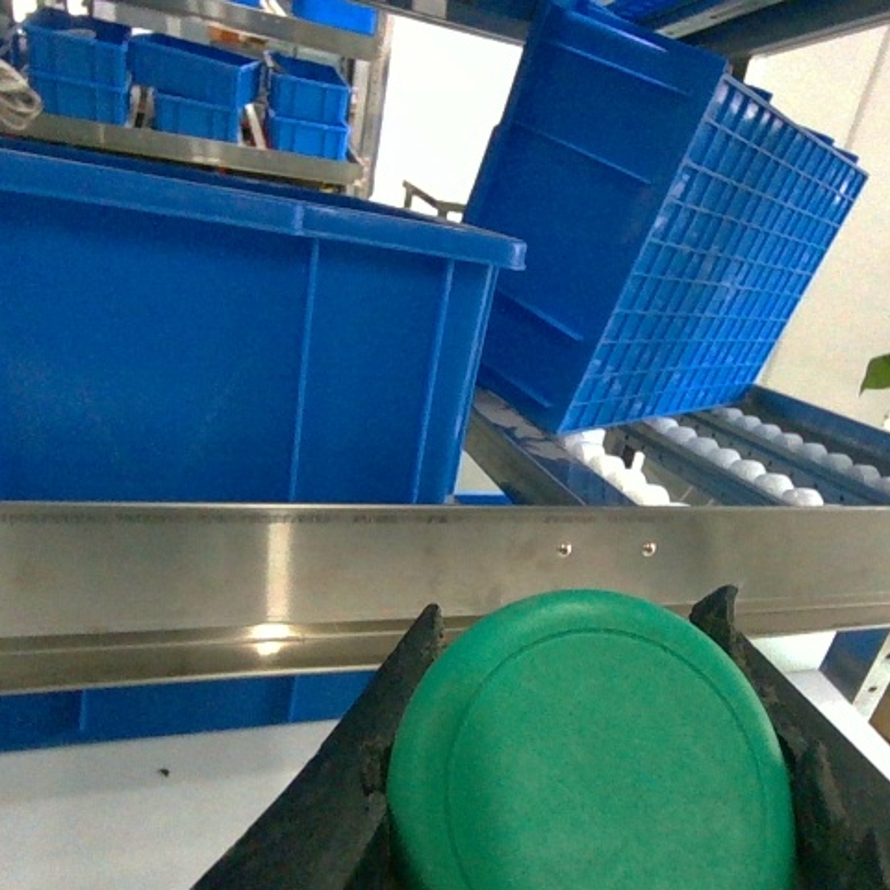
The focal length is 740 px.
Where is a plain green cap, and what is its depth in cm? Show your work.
Location: (584, 746)
Opposite edges: (395, 740), (775, 740)
Apparent size = 775 − 395 = 380 px
Actual size ≈ 3.5 cm
Distance = focal length × actual size ÷ apparent size = 740 × 3.5 ÷ 380 = 6.8 cm
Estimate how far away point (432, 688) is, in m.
0.070
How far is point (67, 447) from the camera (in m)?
0.342
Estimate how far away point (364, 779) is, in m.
0.066
